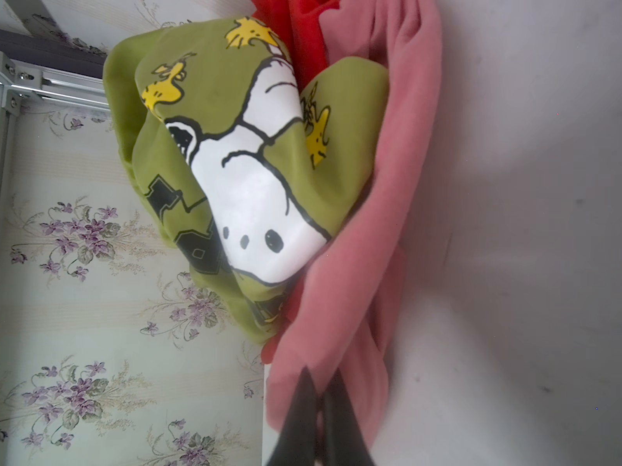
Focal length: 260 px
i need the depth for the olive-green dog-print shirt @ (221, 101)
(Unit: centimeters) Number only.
13.1
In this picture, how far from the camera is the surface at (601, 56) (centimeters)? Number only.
6.9
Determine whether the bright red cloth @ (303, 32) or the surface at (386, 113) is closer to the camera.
surface at (386, 113)
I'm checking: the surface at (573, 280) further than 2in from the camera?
Yes
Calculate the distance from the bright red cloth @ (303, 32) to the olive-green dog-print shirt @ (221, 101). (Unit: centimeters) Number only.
7.2
